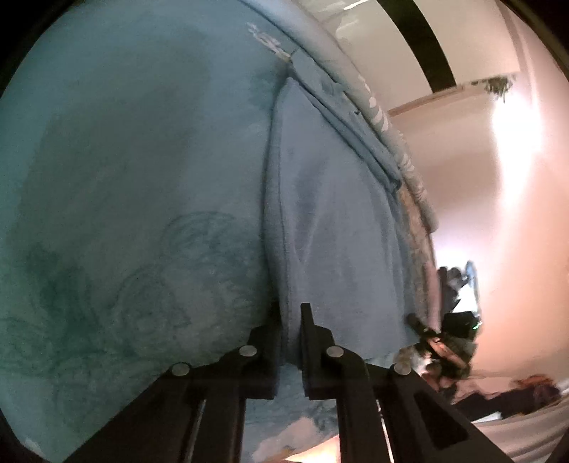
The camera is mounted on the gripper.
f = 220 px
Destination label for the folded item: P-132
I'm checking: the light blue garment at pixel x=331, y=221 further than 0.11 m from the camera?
Yes.
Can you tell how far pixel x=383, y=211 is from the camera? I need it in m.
0.31 m.
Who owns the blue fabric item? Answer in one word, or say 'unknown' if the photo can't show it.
Unknown
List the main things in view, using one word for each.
Fabric, gripper, wall
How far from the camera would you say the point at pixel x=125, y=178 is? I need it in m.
0.07 m.
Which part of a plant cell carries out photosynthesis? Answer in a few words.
The chloroplast
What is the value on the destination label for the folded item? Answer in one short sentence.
The destination label reads P-132.
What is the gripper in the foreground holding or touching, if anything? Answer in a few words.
The edge of a blue cloth
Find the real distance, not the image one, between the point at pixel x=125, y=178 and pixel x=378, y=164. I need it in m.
0.36 m.
